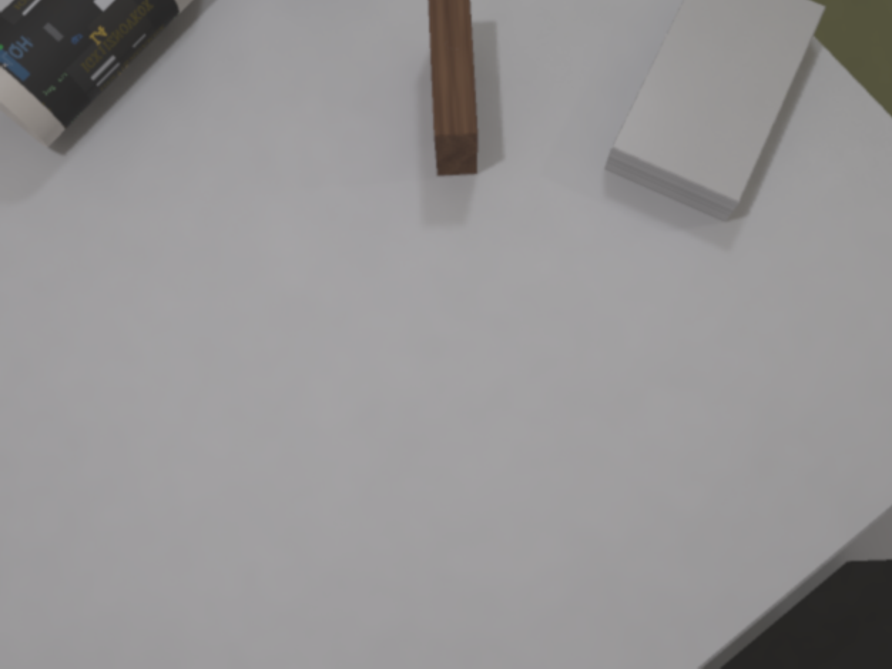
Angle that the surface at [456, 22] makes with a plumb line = 90°
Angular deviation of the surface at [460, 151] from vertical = 0°
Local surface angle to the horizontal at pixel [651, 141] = 0°
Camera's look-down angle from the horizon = 76°
